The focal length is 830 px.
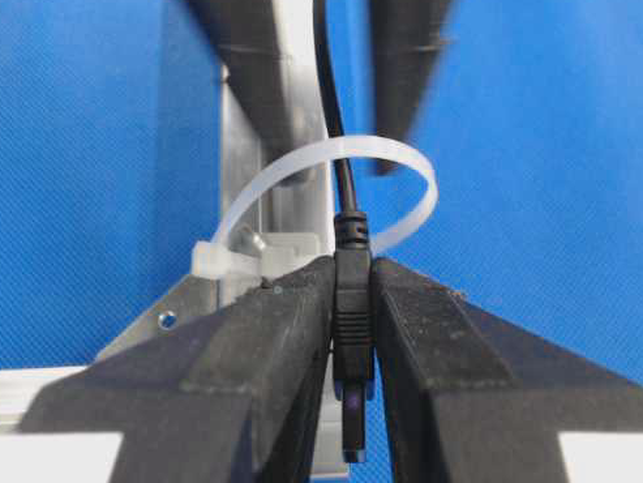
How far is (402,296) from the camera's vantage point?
0.395 ft

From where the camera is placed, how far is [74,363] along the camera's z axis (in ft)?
0.727

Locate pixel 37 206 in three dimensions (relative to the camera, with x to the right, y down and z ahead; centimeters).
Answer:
(-8.3, -1.0, 24.4)

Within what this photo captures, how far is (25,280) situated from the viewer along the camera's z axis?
233mm

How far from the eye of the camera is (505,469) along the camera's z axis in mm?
65

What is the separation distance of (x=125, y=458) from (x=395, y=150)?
0.108 meters

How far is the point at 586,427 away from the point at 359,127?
0.198 m

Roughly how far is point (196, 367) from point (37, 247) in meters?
0.170

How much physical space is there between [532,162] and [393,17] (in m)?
0.132

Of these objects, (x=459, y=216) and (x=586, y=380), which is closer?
(x=586, y=380)

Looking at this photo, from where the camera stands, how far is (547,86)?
0.892 ft

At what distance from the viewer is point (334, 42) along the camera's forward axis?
0.277m

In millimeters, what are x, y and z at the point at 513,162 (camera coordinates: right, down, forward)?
(60, -25, 258)

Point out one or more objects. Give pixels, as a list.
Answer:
- wire (326, 58)

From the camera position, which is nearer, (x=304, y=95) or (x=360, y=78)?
(x=304, y=95)

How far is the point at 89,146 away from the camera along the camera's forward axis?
255 mm

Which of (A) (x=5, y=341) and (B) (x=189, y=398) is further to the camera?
(A) (x=5, y=341)

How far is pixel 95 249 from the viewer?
23.8 centimetres
